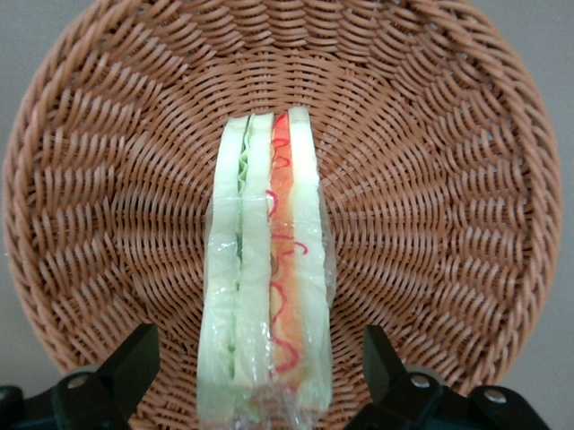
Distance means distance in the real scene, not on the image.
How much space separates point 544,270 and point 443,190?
0.070 m

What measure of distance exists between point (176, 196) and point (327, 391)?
0.490 feet

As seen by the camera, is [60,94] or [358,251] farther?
[358,251]

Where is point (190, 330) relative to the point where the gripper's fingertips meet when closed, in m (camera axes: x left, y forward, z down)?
(0.055, 0.072, 0.023)

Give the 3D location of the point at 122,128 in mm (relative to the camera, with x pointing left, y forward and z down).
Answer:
(101, 209, -55)

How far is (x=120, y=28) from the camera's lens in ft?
0.558

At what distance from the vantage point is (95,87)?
0.601ft

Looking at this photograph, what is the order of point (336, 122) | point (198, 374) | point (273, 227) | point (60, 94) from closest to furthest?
point (198, 374) → point (273, 227) → point (60, 94) → point (336, 122)

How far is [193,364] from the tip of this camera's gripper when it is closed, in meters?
0.101

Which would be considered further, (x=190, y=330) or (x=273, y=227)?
(x=190, y=330)

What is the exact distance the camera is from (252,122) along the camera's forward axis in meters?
0.183

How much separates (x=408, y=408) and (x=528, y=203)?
0.455ft

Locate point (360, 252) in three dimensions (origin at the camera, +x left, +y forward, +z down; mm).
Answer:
(-46, 225, 21)

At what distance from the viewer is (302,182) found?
15.7 centimetres

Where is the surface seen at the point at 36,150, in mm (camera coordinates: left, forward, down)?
(131, 179, -36)

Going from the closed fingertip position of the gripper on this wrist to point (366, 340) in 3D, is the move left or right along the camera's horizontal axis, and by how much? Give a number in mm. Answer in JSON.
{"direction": "right", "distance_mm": 43}

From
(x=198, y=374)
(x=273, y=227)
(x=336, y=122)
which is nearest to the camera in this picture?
(x=198, y=374)

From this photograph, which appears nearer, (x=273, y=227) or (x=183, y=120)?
(x=273, y=227)

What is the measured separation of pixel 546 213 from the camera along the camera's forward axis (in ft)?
0.581

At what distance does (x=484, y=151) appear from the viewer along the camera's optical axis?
19.0 cm

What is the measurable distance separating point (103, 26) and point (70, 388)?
157 millimetres

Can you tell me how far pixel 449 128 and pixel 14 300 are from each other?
31.0cm

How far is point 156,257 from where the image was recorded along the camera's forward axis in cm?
22.7

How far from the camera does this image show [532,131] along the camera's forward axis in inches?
6.71

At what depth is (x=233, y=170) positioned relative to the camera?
0.533 ft

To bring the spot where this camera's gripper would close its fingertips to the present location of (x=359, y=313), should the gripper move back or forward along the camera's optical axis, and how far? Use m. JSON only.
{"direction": "forward", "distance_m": 0.069}

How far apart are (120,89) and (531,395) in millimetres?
347
